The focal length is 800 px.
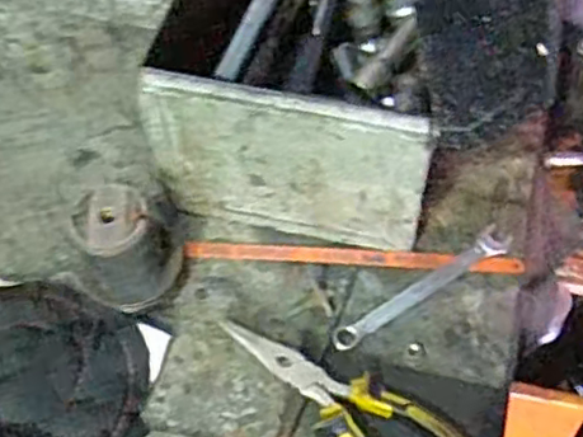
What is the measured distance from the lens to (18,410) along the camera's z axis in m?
0.523

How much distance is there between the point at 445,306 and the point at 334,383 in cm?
10.4

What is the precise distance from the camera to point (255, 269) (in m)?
0.591

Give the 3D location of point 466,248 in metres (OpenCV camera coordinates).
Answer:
(0.132, 0.023, 0.587)

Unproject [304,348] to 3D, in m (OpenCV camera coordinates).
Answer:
(0.010, 0.092, 0.557)

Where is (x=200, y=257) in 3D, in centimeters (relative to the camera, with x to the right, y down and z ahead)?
(-6.6, 3.0, 59.5)

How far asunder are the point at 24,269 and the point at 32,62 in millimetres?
211

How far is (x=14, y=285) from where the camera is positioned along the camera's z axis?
0.588m

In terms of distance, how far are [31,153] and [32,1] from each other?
175mm

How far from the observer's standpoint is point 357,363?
0.540 meters

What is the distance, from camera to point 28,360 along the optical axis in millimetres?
547

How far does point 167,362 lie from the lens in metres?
0.552

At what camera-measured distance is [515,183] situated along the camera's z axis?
63.3 cm

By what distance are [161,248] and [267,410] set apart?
0.148m

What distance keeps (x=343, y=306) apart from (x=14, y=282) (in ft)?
0.779

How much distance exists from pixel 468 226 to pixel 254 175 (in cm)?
16.9

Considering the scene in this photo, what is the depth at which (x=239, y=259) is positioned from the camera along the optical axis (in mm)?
595

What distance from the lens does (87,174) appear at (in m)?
0.655
